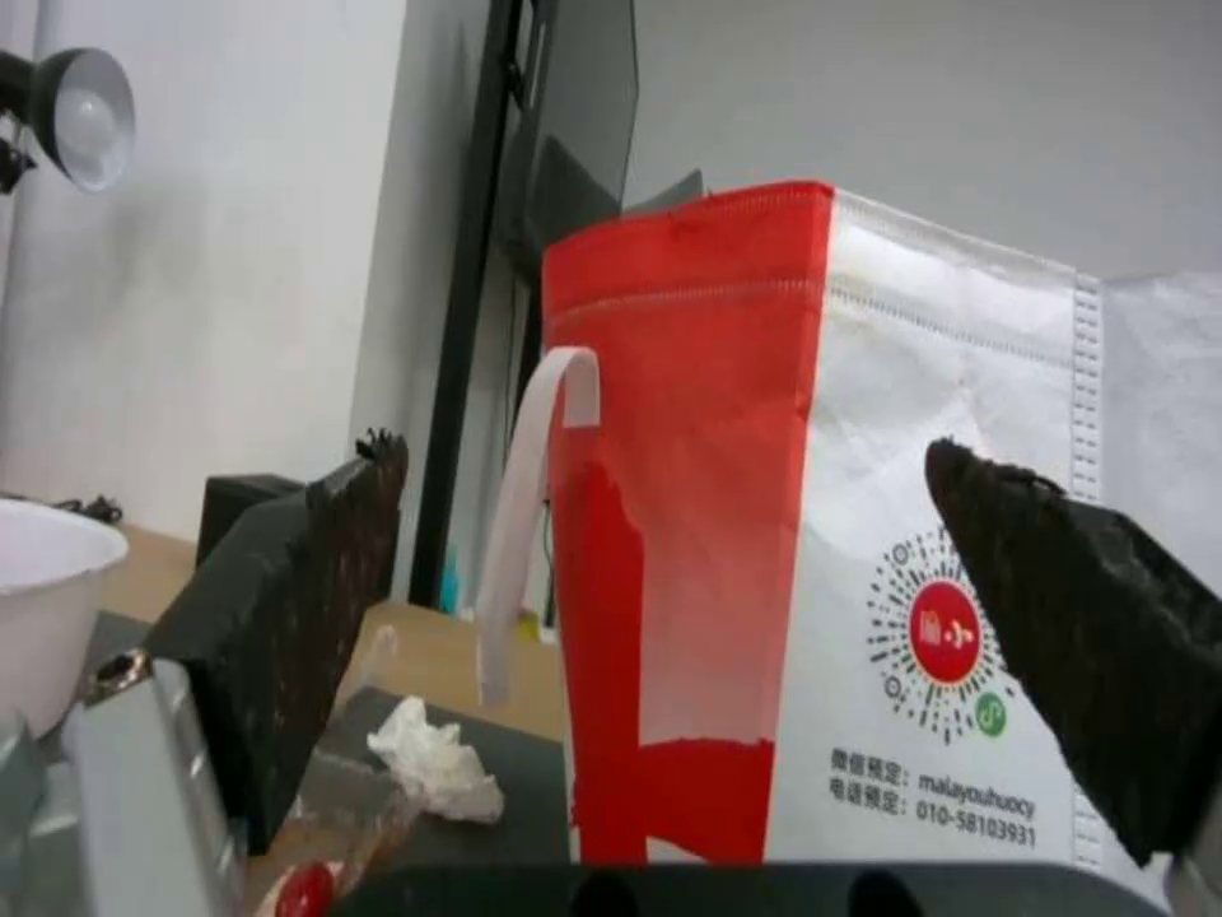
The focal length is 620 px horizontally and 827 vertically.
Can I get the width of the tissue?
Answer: 2.1 in
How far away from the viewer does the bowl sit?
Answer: 19.2 in
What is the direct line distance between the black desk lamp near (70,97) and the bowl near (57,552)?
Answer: 18.5 in
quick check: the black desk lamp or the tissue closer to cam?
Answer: the tissue
